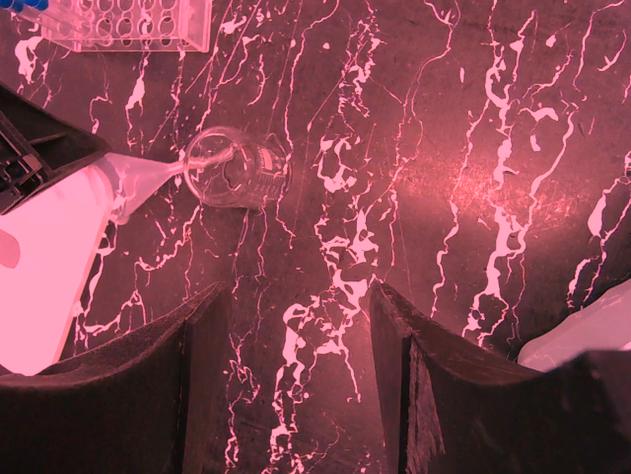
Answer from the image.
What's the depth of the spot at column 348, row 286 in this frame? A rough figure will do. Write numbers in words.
Thirty-three centimetres.
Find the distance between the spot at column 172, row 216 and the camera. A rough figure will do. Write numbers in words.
Thirty-seven centimetres.
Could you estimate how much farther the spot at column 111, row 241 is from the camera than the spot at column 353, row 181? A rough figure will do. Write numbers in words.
Six centimetres.
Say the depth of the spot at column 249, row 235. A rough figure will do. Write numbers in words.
Thirty-five centimetres.
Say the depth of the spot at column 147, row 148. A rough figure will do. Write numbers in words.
Thirty-seven centimetres.
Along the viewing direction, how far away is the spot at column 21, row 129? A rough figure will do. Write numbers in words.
Twenty-seven centimetres.
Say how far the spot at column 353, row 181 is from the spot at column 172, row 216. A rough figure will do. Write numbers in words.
Sixteen centimetres.
